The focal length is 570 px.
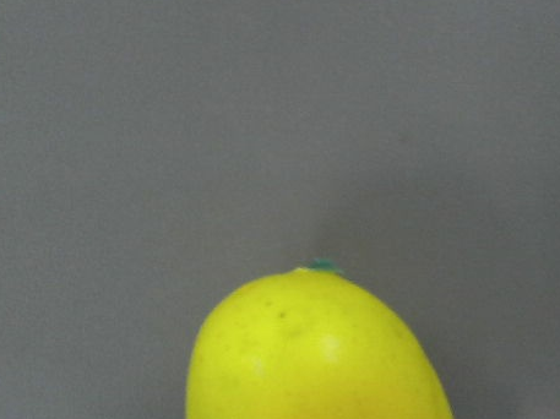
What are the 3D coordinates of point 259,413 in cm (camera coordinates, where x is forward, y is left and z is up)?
(12.1, 0.4, -4.4)

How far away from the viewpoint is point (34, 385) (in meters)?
0.177

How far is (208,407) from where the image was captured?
128mm

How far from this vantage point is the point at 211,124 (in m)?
0.181

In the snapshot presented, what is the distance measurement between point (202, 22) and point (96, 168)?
57 millimetres

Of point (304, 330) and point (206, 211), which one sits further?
point (206, 211)

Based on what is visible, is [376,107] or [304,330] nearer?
[304,330]

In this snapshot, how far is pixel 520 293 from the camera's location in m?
0.182

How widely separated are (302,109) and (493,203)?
0.068m

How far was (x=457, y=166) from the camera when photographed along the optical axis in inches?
7.20

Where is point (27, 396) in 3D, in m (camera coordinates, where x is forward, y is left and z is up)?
(0.177, 0.078, -0.058)

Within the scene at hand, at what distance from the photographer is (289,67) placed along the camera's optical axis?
0.182 metres

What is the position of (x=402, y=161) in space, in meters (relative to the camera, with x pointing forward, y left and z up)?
(0.182, -0.039, 0.015)

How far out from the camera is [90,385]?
0.582 ft

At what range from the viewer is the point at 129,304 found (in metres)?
0.178

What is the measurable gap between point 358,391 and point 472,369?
7.5 centimetres

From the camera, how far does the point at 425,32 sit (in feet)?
0.603

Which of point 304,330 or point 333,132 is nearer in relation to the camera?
point 304,330

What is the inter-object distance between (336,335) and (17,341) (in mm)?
108

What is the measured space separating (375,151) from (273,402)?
0.299ft

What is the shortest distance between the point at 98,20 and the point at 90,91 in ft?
0.075
